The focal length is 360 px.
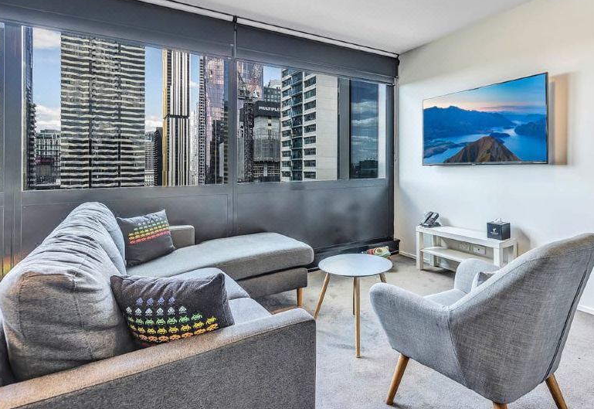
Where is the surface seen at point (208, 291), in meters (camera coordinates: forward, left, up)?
(1.16, 0.27, -0.27)

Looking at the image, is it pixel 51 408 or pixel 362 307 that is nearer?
pixel 51 408

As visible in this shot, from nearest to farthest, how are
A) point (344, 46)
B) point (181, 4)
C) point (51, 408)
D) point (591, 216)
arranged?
point (51, 408)
point (591, 216)
point (181, 4)
point (344, 46)

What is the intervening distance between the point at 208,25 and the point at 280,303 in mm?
2487

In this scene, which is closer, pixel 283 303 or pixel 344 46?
pixel 283 303

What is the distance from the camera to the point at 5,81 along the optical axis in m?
2.70

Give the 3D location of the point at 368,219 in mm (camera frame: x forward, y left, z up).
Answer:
(4337, -870, -176)

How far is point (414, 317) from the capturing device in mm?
1429

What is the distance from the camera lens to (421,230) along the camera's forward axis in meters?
3.73

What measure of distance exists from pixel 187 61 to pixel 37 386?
10.2 ft

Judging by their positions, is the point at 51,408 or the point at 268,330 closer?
the point at 51,408

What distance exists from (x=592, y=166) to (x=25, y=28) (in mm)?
4282

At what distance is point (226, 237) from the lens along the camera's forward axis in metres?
3.44

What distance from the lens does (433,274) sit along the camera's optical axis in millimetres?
3623

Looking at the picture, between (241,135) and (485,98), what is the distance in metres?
2.34

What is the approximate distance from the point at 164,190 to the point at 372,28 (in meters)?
2.50

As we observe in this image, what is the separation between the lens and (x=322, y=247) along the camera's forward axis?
13.3 ft

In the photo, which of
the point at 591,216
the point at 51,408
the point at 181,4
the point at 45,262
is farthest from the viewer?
the point at 181,4

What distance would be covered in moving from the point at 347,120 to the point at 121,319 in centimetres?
361

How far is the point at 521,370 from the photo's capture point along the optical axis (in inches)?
47.9

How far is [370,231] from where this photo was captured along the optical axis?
4.37 metres

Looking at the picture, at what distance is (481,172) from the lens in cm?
335

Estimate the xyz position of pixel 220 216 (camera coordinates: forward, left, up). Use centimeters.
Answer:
(349, 71, -11)
